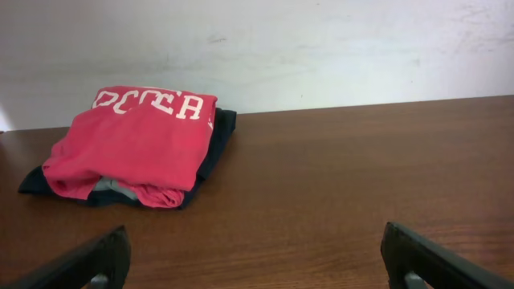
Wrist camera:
Where should a robot be, left or right of the dark garment seen at 34,185, to push it away from the side edge of the picture it's nearest?
Answer: left
Is there more horizontal room between the dark garment seen at 34,185 and the right edge of the photo than between it and the left edge?
Answer: yes
